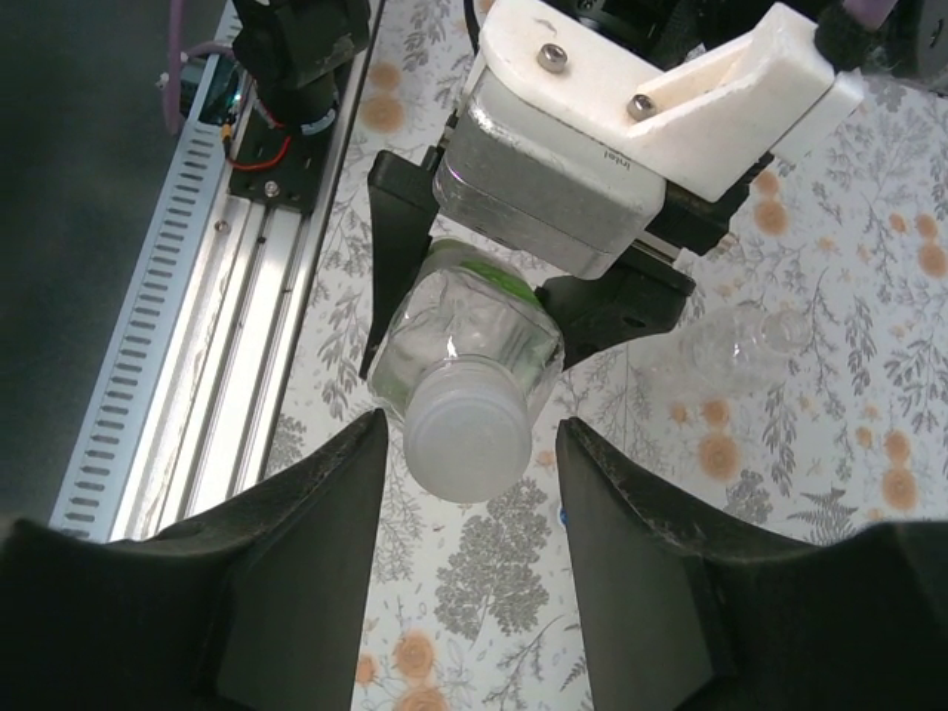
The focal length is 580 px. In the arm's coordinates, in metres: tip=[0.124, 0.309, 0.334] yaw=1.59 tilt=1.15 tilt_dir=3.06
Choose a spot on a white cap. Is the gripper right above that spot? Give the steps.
White cap: pixel (468, 440)
Going straight down, the gripper lands at: (470, 428)
Offset right in the picture ≈ 0.000 m
Offset up in the picture ≈ -0.003 m
Picture right, in the arm's axes = (cos(yaw), sin(yaw)) = (cos(1.59), sin(1.59)) = (-0.019, 1.000)
Picture up, in the arm's axes = (-sin(yaw), cos(yaw)) = (-1.000, -0.019)
Move = offset right * picture right + offset up * picture up = 0.000 * (-0.019, 1.000) + (-0.003) * (-1.000, -0.019) = (0.003, 0.000) m
New position = tip + move = (0.124, 0.309) + (0.003, 0.000) = (0.127, 0.309) m
Distance to move = sqrt(0.003^2 + 0.000^2) = 0.003 m
Lined up (within 0.02 m)? 0.003 < 0.02, so yes
